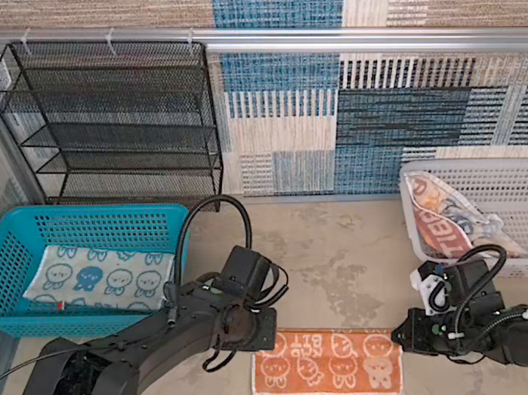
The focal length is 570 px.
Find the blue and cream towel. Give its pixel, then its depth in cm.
(78, 275), 108.8 cm
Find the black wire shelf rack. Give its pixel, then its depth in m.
(95, 122), 1.115 m
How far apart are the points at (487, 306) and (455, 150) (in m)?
0.504
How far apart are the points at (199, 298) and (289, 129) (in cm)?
55.3
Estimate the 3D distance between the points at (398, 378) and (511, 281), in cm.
29.7
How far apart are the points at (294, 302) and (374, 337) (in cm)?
17.5
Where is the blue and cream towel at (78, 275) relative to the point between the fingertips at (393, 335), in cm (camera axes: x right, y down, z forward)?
-57.8, -9.7, 12.2
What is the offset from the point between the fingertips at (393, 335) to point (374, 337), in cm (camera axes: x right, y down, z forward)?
-3.2, 0.3, 0.1
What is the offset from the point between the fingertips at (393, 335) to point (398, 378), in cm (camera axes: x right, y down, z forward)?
0.7, 7.1, -0.9
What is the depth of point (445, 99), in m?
1.090
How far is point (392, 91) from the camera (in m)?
1.078
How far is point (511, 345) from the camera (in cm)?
69.0
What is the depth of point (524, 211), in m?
1.193
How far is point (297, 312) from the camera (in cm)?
105.3
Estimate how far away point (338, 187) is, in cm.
125.4
